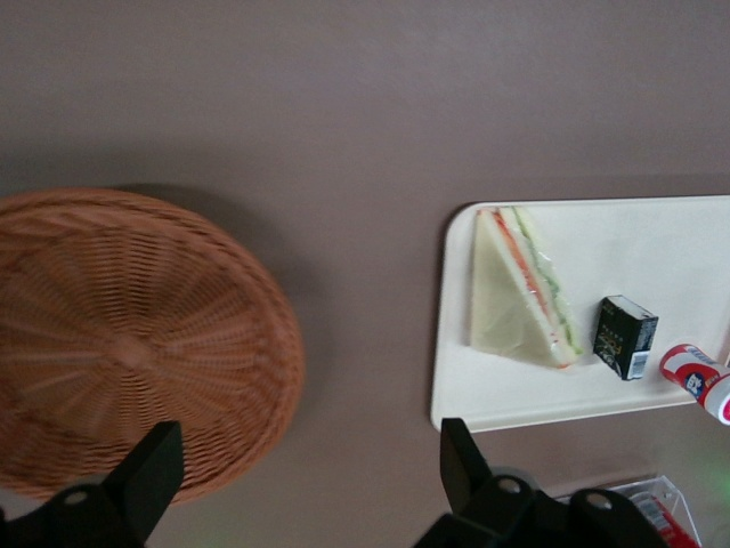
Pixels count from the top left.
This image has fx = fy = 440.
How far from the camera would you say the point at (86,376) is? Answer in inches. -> 15.3 inches.
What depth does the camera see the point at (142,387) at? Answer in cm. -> 40.1 centimetres.
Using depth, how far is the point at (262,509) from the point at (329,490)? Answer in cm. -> 7.8 centimetres.
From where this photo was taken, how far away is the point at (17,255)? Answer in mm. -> 335 millimetres.
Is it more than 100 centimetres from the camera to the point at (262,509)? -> Nope.
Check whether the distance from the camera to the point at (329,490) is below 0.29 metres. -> Nope.
